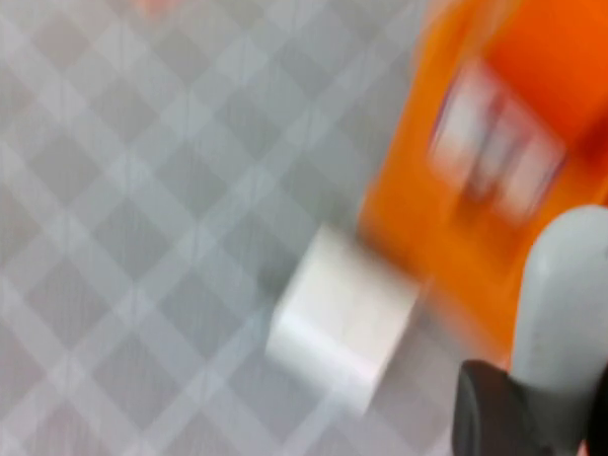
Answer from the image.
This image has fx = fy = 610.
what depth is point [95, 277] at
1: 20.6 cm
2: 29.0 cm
2
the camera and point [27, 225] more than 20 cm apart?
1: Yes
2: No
1
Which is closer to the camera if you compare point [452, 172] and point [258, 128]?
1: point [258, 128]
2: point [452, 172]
2
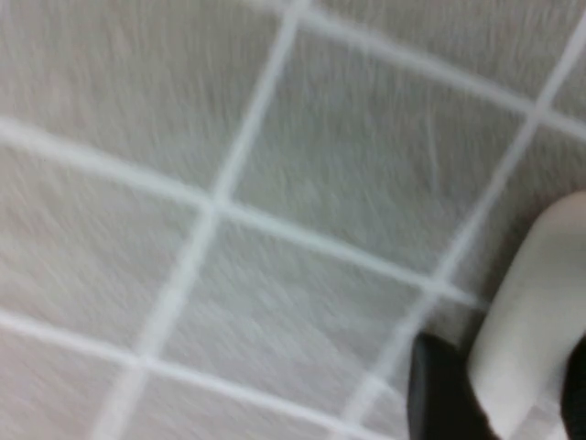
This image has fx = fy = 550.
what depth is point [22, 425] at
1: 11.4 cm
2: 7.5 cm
1
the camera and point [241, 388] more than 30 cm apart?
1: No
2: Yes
1
